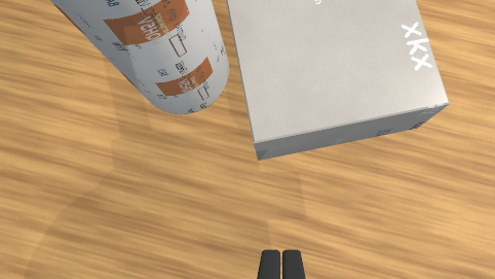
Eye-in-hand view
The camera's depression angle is 77 deg.
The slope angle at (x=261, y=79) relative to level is 0 deg.
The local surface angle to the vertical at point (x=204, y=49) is 0 deg.
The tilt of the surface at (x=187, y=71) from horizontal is 90 deg.
